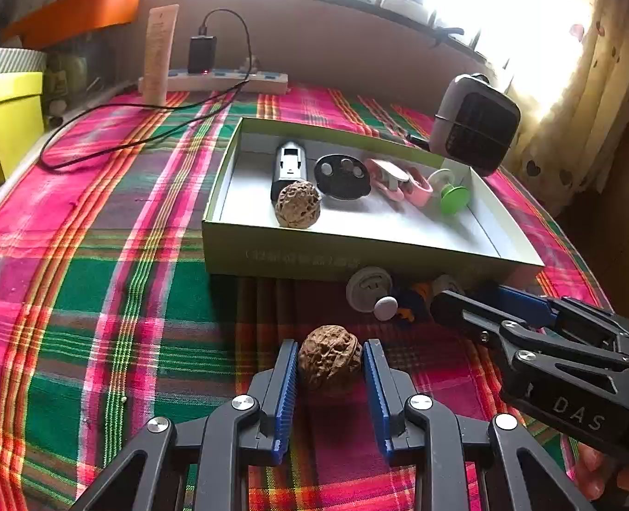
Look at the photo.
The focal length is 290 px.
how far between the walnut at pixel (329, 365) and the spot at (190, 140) 9.7 in
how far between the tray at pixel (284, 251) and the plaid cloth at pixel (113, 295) 3.8 in
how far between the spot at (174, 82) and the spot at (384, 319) 18.2 in
